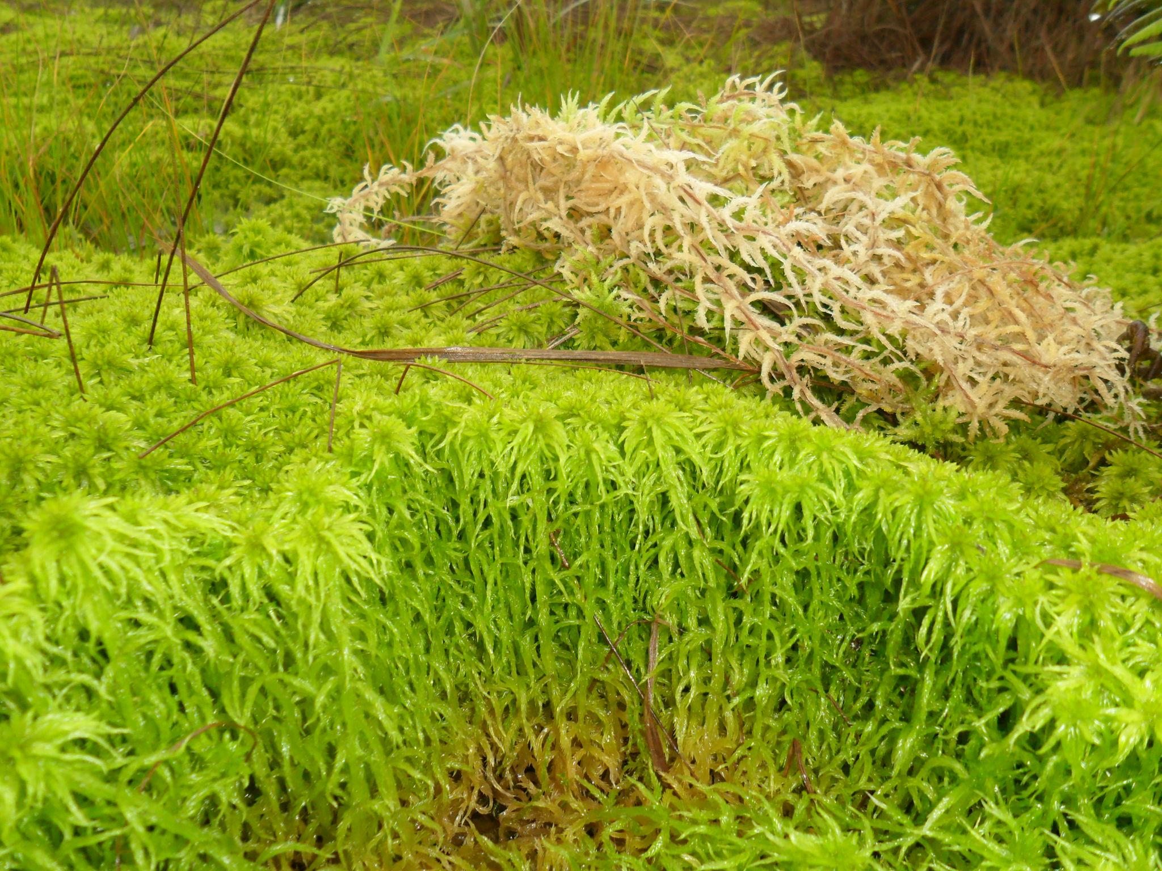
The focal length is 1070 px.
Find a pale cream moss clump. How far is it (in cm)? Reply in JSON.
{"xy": [783, 251], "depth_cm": 26.3}
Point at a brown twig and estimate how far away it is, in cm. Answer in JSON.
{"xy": [481, 352], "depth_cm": 24.9}
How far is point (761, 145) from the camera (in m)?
0.284
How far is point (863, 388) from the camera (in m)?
0.253
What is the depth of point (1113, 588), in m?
0.193
